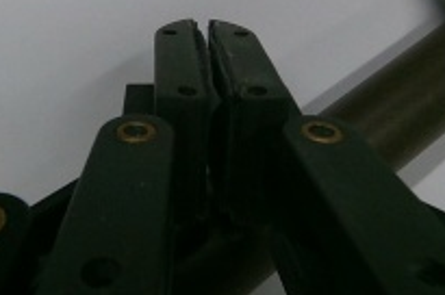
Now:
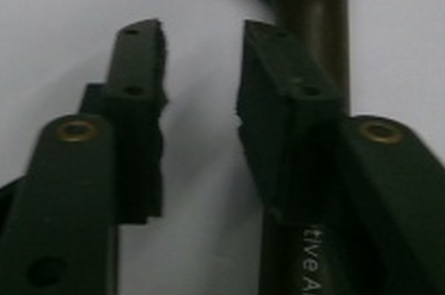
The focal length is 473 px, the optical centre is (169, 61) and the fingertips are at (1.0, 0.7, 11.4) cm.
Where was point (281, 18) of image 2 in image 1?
[435, 38]
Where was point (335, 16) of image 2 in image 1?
out of view
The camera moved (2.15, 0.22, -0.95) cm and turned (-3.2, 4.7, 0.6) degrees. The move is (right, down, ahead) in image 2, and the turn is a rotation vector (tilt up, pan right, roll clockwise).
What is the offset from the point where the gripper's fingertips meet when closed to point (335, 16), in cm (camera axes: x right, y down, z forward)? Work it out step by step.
In image 1: out of view, so can't triangulate
Depth by eye: about 12.4 cm
Right of the camera = (x - centre x) * depth / focal length = (335 - 169) * 12.4 / 473 = 4.4 cm
Down from the camera = (y - centre y) * depth / focal length = (16 - 61) * 12.4 / 473 = -1.2 cm
From the fingertips = (right, down, depth) - fingertips = (4.4, -1.2, 12.4) - (1.0, 0.7, 11.4) = (3.4, -1.9, 1.0) cm
Between the fingers? no
